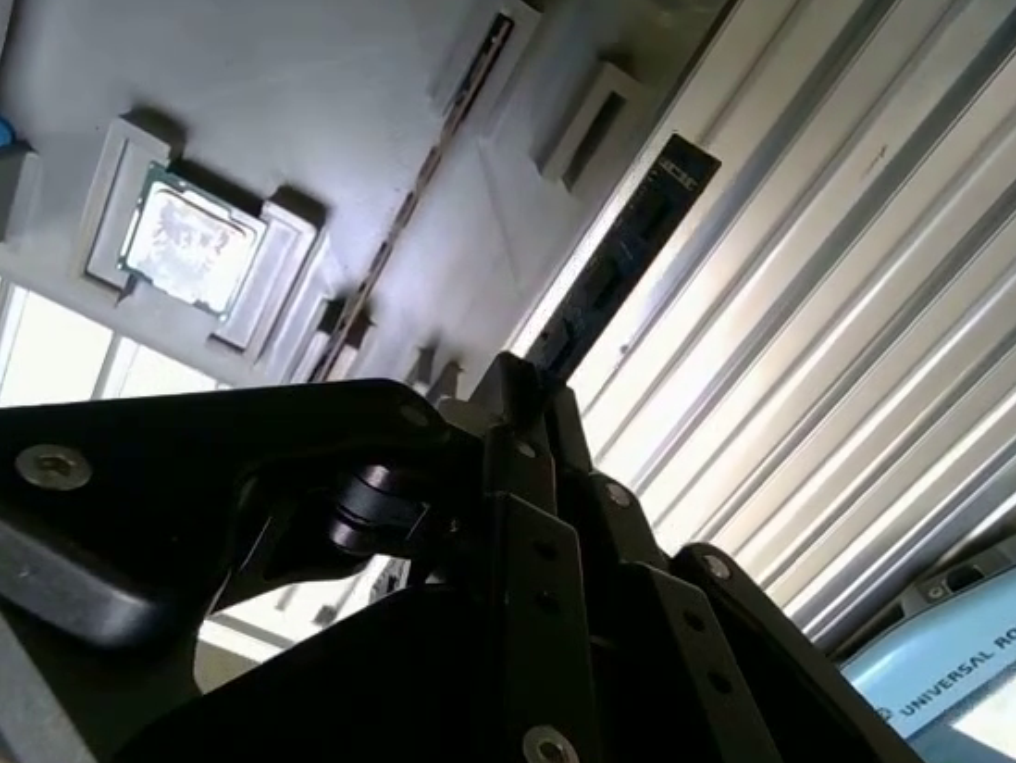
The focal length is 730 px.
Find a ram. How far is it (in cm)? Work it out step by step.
Location: (622, 271)
Opposite edges: (542, 377), (697, 149)
Size in the image = sqrt((697 - 542)**2 + (377 - 149)**2) = 276 px
True size ~ 5.1 cm
Distance = focal length * true size / size in the image = 730 * 5.1 / 276 = 13.5 cm
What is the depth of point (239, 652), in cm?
33.9
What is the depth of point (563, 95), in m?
0.218
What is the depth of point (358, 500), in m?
0.104
